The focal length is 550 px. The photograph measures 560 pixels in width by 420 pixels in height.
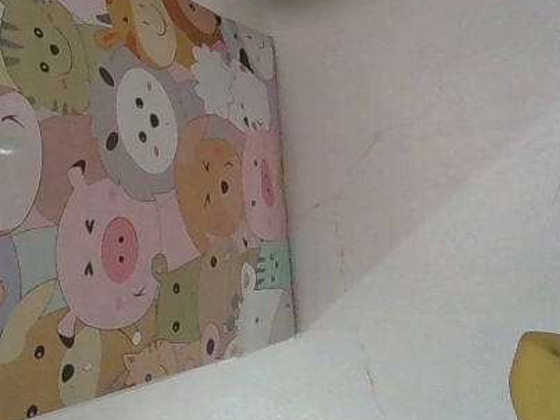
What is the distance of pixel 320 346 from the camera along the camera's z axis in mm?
361

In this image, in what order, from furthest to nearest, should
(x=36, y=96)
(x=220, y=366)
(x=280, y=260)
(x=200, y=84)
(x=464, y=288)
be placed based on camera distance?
(x=220, y=366) > (x=280, y=260) > (x=464, y=288) > (x=200, y=84) > (x=36, y=96)

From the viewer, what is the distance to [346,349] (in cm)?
35.2

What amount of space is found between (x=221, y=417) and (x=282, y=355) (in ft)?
0.23

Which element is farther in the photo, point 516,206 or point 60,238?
point 516,206

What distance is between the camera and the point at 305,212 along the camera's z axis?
1.207 ft

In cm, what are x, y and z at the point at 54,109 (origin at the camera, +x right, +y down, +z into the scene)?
(-8.1, -3.6, 18.8)

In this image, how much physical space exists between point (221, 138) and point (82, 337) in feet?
0.43

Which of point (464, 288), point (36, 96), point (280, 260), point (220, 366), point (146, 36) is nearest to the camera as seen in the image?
point (36, 96)

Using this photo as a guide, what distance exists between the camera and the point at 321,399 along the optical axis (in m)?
0.36

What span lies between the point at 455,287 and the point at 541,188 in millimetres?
71

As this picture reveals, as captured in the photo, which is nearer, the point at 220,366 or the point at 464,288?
the point at 464,288

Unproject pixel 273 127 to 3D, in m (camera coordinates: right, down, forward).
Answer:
(-0.005, -0.054, 0.356)

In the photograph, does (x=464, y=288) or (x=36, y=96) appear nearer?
(x=36, y=96)

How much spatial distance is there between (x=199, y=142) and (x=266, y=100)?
8.8cm

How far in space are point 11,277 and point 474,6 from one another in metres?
0.28

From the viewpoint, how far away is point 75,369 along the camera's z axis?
0.21m

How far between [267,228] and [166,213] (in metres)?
0.09

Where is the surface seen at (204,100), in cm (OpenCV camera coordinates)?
(-4.0, -5.8, 28.5)

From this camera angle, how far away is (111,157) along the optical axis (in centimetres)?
21.7

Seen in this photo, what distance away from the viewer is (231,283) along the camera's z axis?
11.71 inches

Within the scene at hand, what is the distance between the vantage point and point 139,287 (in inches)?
9.11

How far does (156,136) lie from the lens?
0.25 meters
